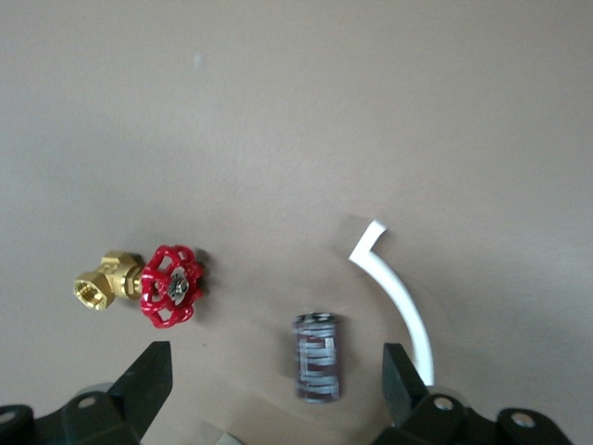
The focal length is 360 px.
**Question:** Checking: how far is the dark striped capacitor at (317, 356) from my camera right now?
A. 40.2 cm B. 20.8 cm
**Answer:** B

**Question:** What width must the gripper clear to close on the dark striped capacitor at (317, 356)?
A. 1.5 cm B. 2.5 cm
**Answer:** B

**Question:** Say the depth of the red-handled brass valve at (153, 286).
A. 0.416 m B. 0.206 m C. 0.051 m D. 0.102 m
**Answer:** B

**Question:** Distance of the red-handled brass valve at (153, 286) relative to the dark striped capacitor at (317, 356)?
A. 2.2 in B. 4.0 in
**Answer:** B

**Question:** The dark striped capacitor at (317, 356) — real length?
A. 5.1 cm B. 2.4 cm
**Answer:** A

